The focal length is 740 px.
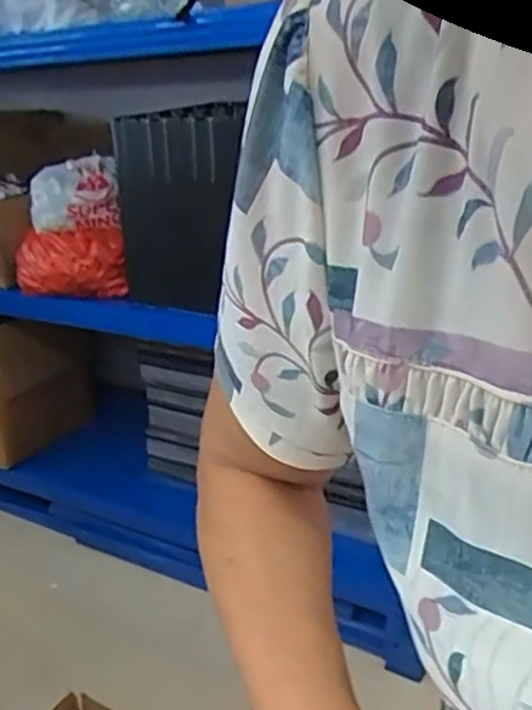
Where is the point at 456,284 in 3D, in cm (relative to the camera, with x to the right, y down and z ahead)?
(5.8, -2.1, 23.6)

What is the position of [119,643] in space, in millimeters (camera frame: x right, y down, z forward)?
(-331, 653, 1606)

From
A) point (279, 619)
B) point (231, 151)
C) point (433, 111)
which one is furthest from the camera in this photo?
point (231, 151)

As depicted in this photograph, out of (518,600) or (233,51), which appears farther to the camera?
(233,51)

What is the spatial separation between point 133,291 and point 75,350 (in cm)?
52.5

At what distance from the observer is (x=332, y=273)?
0.932 ft

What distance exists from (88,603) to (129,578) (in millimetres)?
123

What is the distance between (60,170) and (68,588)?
94.8 cm

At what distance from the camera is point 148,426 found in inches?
72.20

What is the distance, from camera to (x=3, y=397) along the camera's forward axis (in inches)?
71.24

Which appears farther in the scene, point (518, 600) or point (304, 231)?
point (304, 231)

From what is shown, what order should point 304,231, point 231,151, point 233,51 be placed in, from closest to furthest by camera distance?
point 304,231 → point 231,151 → point 233,51

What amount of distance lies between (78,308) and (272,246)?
137.1 cm

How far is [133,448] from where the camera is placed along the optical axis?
1883 millimetres

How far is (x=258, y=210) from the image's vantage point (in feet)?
0.998

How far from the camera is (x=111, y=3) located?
1.391 metres

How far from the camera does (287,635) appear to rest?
0.366m

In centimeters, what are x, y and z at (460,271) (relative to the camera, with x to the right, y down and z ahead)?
(5.9, -2.5, 23.3)

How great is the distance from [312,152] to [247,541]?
0.707 feet

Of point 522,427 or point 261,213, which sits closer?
point 522,427

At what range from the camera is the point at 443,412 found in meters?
0.246

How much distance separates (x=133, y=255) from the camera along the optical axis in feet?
4.799

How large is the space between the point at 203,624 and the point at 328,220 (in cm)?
158.1
